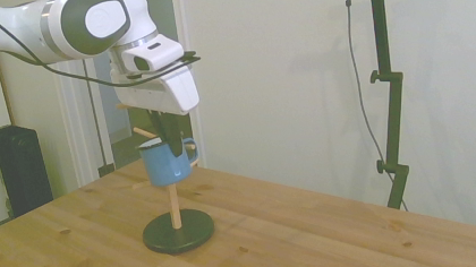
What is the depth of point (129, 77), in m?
0.725
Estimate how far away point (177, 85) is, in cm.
67.2
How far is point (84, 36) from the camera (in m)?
0.597
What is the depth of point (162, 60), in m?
0.663
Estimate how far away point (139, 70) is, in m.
0.685
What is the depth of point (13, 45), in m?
0.650
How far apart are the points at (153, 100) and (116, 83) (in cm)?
11.0
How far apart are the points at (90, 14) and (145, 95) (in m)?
0.187
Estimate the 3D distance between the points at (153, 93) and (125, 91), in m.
0.093
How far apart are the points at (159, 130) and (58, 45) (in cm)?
24.4
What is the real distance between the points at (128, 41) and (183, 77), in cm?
10.0
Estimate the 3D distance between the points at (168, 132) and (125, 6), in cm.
23.1
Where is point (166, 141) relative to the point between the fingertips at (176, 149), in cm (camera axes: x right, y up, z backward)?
-1.7, 1.5, 1.4
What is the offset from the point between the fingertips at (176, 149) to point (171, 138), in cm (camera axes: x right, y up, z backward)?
-0.6, 2.2, 2.5
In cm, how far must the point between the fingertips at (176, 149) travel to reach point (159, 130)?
4.8
